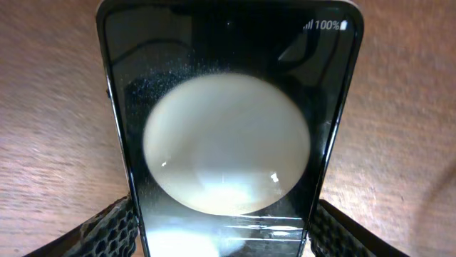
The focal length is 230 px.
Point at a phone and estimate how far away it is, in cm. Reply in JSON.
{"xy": [286, 42], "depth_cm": 6.3}
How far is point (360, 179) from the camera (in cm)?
10.6
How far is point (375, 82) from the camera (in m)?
0.091
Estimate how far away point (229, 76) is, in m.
0.066
